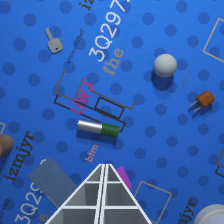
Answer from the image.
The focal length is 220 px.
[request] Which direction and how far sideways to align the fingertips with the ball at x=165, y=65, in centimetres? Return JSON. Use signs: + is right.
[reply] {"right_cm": 8}
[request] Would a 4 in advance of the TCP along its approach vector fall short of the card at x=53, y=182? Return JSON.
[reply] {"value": true}
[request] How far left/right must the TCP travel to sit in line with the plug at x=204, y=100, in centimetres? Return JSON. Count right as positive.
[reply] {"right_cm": 15}
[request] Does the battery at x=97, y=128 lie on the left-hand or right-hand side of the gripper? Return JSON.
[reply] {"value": "left"}
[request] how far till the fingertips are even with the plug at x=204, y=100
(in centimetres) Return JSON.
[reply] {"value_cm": 24}
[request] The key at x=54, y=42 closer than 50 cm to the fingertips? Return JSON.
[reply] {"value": true}
